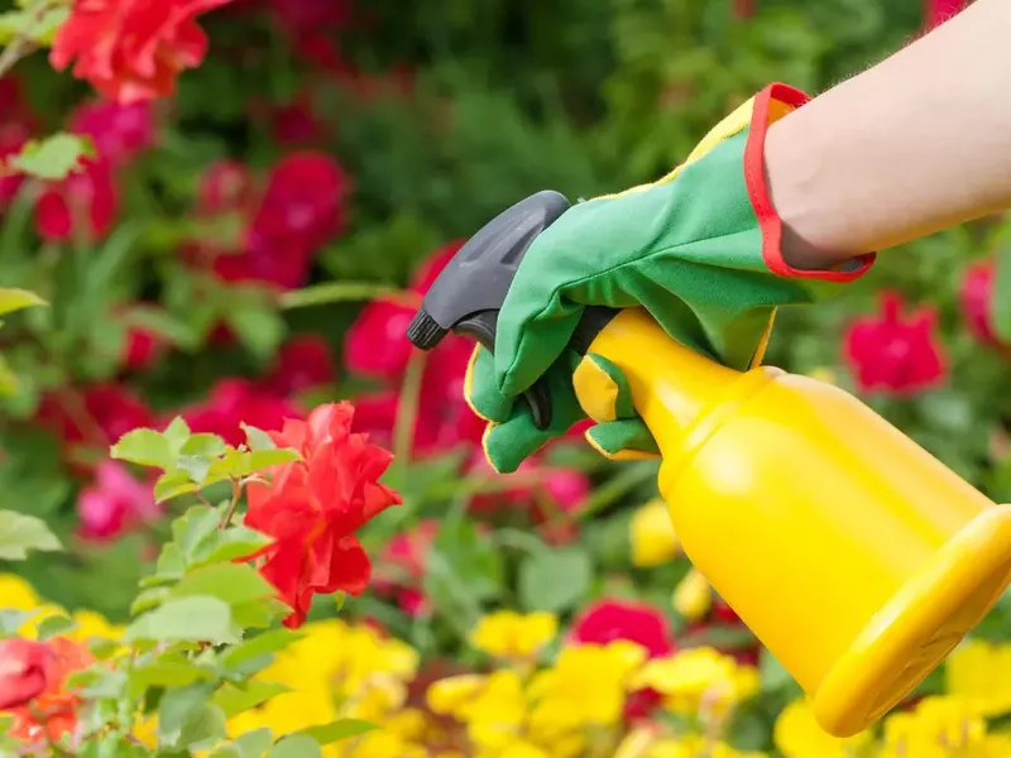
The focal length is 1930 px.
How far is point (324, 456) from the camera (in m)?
0.722
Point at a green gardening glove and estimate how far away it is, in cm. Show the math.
Position in the image: (659, 267)
Edge pixels: (469, 392), (806, 100)
Size in the image = √((806 - 469)² + (392 - 100)²) = 446 px
Physical size ≈ 17.3 cm
Depth = focal length · physical size / size in the image = 1930 · 17.3 / 446 = 74.9 cm
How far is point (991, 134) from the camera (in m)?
0.645
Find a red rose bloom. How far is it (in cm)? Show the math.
Position in the image: (319, 509)
Edge pixels: (296, 625), (341, 403)
Size in the image = √((341 - 296)² + (625 - 403)²) = 227 px
Physical size ≈ 8.5 cm
Depth = focal length · physical size / size in the image = 1930 · 8.5 / 227 = 72.3 cm
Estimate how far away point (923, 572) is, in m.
0.677
